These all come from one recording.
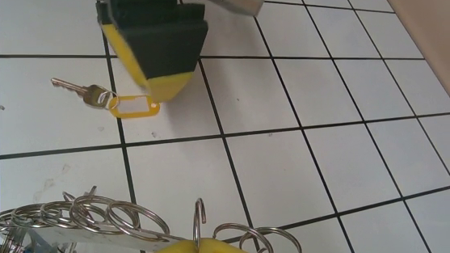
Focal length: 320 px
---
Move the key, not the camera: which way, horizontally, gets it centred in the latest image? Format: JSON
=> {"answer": "right"}
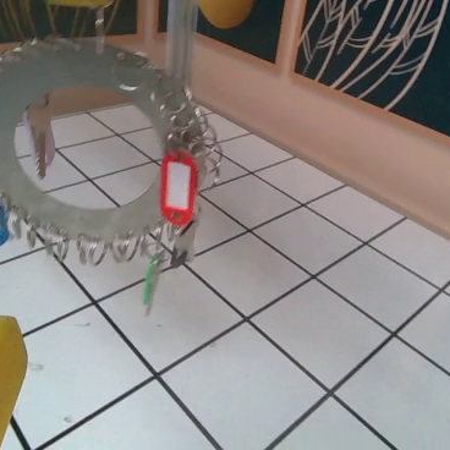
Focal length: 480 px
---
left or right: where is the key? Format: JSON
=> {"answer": "left"}
